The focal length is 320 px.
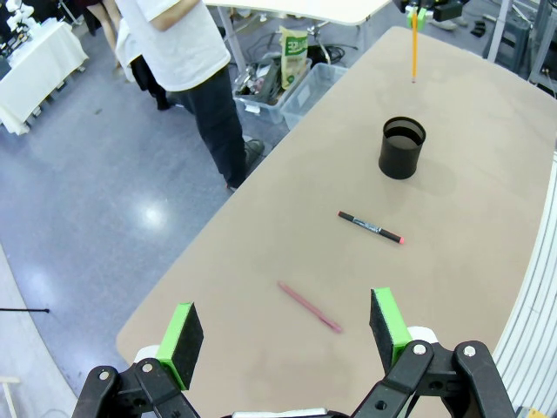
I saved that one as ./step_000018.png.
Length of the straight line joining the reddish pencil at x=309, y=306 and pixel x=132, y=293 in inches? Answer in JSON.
{"answer_in": 56.3}

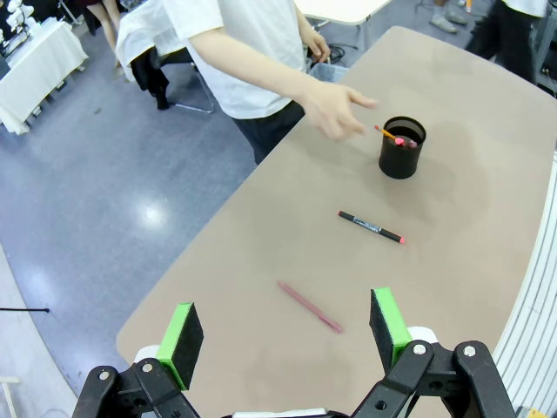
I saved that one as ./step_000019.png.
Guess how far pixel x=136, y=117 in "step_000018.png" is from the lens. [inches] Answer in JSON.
{"answer_in": 92.3}

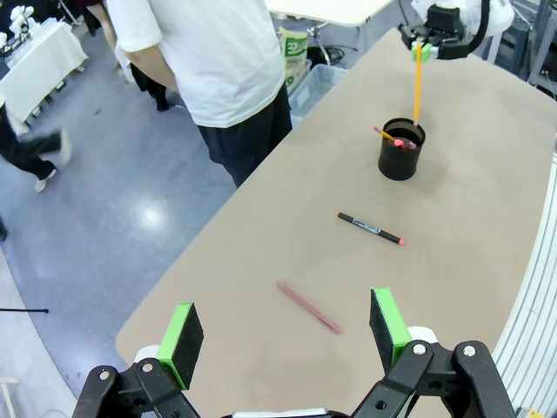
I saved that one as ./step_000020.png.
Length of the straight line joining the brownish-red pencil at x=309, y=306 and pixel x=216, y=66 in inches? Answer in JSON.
{"answer_in": 24.3}

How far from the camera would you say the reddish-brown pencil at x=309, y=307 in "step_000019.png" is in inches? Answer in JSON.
{"answer_in": 20.8}

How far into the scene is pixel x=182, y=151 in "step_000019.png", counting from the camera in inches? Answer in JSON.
{"answer_in": 80.3}

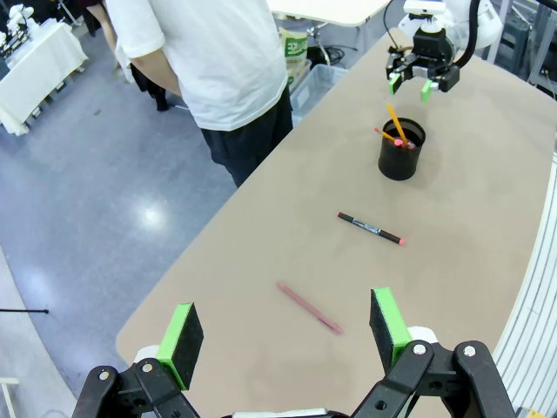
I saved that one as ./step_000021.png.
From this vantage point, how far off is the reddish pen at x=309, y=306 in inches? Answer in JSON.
{"answer_in": 20.8}

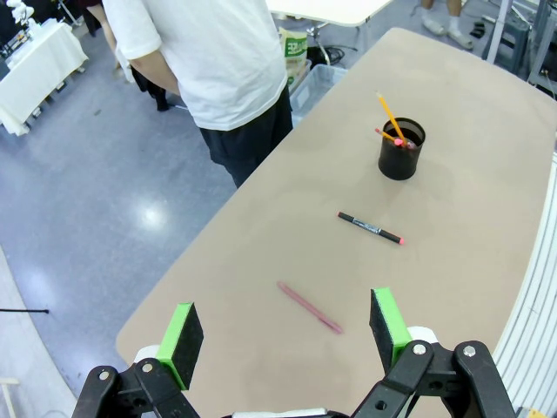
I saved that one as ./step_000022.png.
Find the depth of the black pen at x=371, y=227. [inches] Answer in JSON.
{"answer_in": 22.5}

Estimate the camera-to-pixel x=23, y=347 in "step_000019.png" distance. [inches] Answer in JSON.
{"answer_in": 60.8}

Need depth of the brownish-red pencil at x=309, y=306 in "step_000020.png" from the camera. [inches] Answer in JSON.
{"answer_in": 20.8}

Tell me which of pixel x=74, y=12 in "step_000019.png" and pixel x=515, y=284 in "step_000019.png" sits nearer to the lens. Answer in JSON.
{"answer": "pixel x=515, y=284 in \"step_000019.png\""}

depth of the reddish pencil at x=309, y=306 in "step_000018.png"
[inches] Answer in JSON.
{"answer_in": 20.8}

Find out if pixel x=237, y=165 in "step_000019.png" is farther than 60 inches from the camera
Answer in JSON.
{"answer": true}

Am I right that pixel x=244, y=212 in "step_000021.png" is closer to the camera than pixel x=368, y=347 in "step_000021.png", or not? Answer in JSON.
{"answer": false}

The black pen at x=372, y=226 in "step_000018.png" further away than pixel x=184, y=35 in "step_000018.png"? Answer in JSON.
{"answer": false}

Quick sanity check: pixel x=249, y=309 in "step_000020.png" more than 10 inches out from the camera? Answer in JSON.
{"answer": true}

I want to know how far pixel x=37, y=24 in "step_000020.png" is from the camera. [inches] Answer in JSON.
{"answer_in": 104.9}

